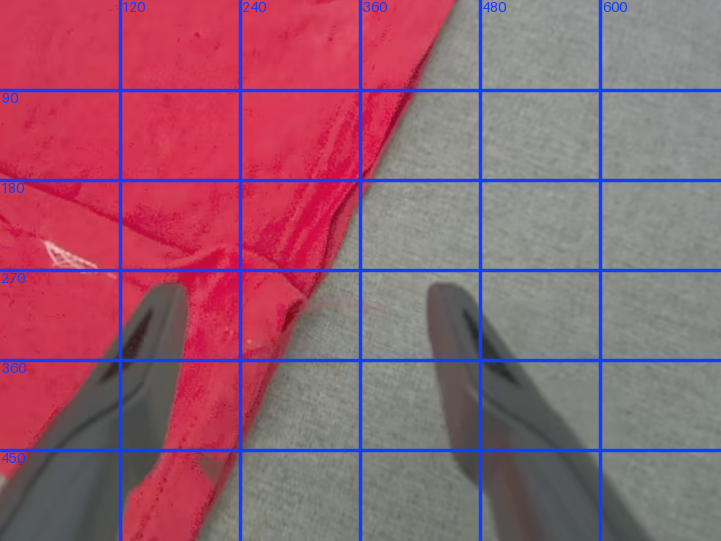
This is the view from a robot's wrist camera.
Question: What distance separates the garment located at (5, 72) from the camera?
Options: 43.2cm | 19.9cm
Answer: 19.9cm

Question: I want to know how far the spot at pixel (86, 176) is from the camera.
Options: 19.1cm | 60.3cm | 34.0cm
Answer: 19.1cm

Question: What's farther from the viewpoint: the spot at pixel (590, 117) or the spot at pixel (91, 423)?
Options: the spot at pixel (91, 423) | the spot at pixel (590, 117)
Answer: the spot at pixel (590, 117)

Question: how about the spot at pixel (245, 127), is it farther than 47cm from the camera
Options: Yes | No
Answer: No

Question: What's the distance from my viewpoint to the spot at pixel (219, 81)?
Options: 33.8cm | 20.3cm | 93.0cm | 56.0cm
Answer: 20.3cm

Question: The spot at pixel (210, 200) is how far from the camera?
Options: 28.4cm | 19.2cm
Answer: 19.2cm

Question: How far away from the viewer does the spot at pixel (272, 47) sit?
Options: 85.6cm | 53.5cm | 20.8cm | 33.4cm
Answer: 20.8cm

